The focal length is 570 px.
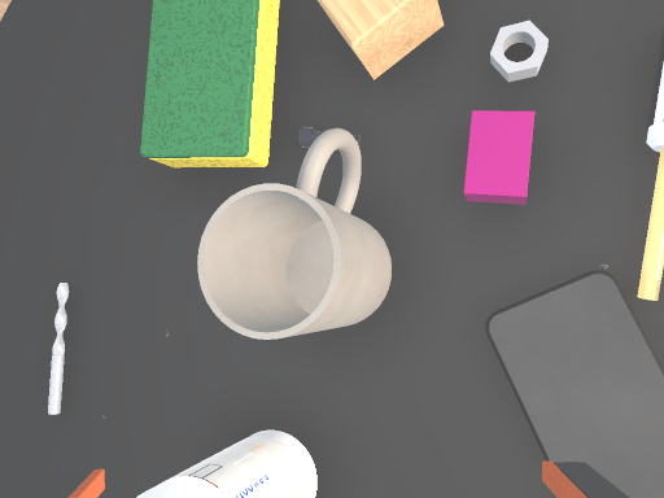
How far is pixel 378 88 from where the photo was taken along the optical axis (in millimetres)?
334

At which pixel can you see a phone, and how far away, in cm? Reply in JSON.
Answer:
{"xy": [586, 380], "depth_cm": 28.0}

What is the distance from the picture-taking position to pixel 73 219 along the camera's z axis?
39.7 centimetres

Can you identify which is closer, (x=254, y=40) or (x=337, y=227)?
(x=337, y=227)

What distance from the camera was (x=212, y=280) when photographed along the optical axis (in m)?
0.254

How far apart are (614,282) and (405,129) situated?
0.452 ft

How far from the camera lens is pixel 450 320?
12.25 inches

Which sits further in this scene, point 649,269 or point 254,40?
point 254,40

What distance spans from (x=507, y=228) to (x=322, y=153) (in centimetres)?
11.7

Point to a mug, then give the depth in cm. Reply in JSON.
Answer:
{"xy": [291, 253], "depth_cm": 33.9}

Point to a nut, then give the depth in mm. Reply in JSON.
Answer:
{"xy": [511, 38], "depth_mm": 304}

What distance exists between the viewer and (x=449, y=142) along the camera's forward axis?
1.046ft

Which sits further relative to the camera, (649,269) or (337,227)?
(649,269)

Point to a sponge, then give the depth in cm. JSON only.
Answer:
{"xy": [210, 83], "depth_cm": 33.1}

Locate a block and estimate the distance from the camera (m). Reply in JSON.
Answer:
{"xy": [498, 156], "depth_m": 0.284}

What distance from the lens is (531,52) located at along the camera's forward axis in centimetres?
30.9

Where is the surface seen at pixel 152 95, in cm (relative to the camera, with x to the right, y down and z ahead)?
(-10.9, -9.3, 34.3)

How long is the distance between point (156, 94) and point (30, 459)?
0.266 metres

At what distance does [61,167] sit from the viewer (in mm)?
403

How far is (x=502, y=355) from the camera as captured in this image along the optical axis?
294 mm

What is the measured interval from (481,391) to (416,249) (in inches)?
3.30

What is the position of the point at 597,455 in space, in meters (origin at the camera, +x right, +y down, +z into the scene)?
(0.130, 0.101, 0.276)

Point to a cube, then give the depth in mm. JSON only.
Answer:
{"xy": [383, 27], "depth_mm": 290}
